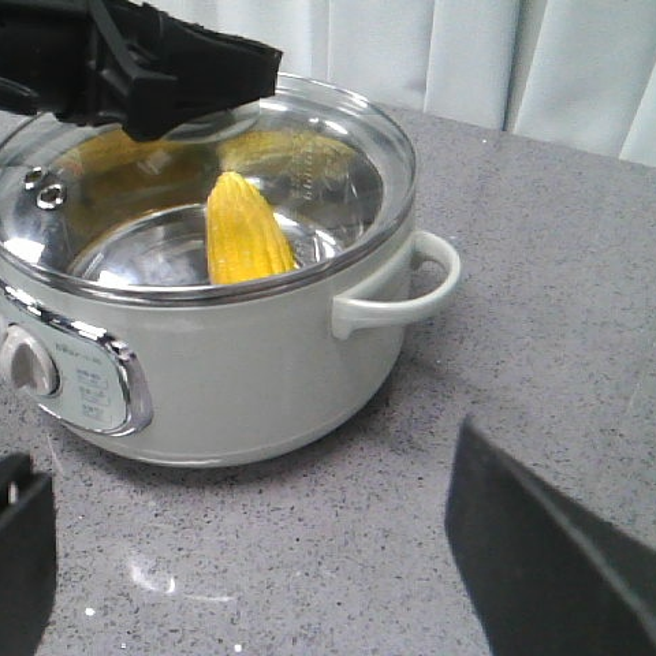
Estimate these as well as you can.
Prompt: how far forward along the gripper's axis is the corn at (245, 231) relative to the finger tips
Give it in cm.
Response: 29.2 cm

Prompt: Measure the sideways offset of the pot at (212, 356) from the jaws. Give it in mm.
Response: 14 mm to the left

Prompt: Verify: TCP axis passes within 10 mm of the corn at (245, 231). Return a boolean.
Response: False

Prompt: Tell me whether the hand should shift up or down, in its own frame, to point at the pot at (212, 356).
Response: Down

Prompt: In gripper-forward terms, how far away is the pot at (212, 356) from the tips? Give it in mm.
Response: 180 mm

